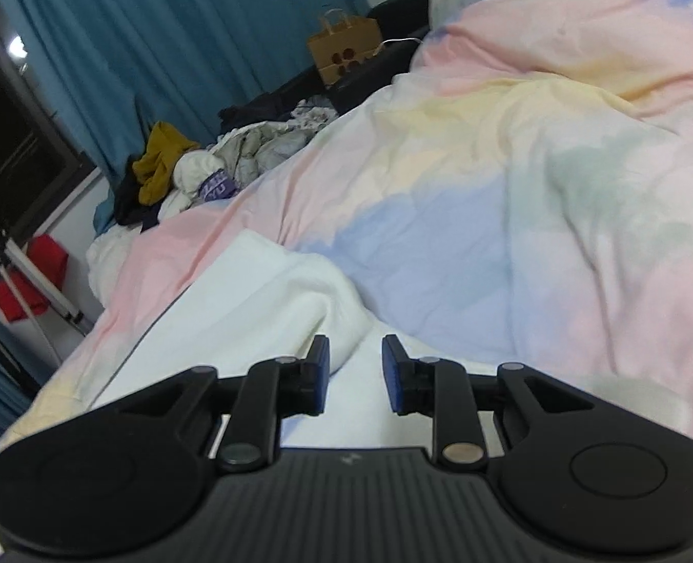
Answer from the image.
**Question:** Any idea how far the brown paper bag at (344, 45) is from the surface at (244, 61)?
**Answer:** 0.410 m.

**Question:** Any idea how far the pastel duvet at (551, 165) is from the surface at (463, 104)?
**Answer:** 0.215 m.

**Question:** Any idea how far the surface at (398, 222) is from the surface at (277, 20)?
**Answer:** 1.388 m.

